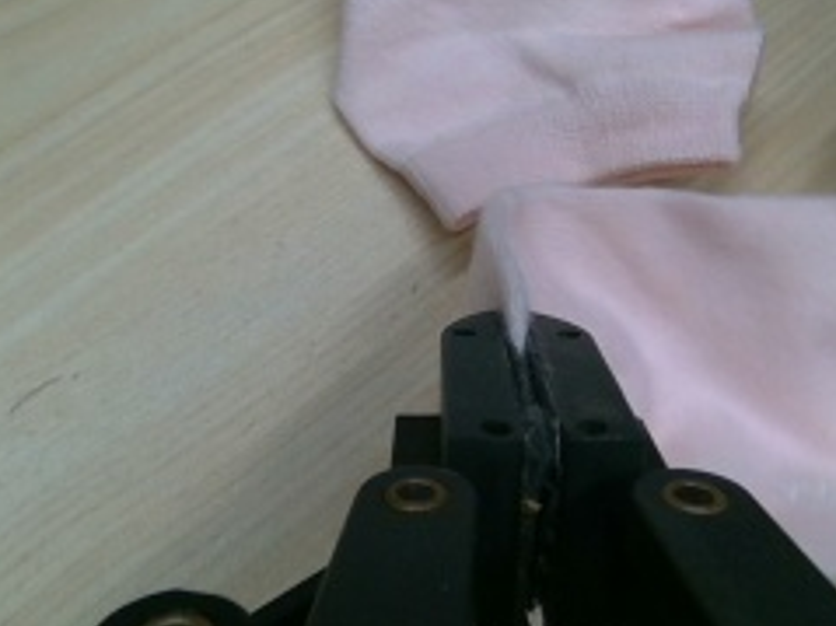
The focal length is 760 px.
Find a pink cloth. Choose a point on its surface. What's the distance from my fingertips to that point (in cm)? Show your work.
Where the fingertips would meet: at (509, 390), depth ≈ 11.4 cm
Pink cloth: at (550, 40), depth ≈ 15.7 cm
Forward = object depth − fingertip depth = 15.7 − 11.4 = 4.3 cm
Right of the fingertips ≈ 1.2 cm
Down from the fingertips ≈ -7.0 cm
Straight-line distance = √(forward² + right² + down²) = √(4.3² + 1.2² + (-7.0)²) = 8.3 cm
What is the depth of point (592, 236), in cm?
12.5
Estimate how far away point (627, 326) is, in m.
0.125
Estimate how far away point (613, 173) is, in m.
0.150
